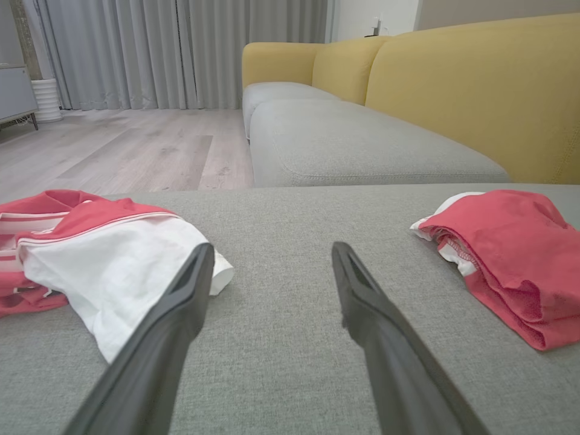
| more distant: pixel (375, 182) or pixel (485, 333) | pixel (375, 182) |
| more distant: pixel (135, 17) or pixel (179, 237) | pixel (135, 17) |
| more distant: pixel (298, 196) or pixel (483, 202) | pixel (298, 196) |
